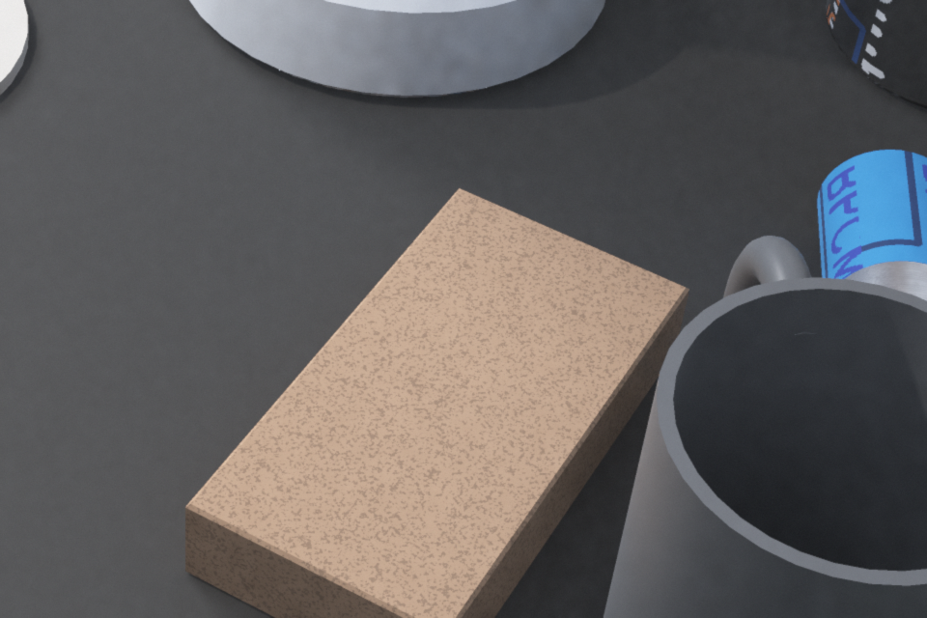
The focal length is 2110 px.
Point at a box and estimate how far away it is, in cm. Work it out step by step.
Position in the image: (437, 427)
Edges: (321, 351), (563, 516)
Apparent size = sqrt((563 - 321)^2 + (516 - 351)^2) = 293 px
Real size ≈ 6.3 cm
Distance from the camera = focal length * real size / apparent size = 2110 * 6.3 / 293 = 45.4 cm
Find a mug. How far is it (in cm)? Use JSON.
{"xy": [784, 455], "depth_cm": 43.4}
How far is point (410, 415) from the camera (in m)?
0.448
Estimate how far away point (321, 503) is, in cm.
42.9
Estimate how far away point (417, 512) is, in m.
0.430
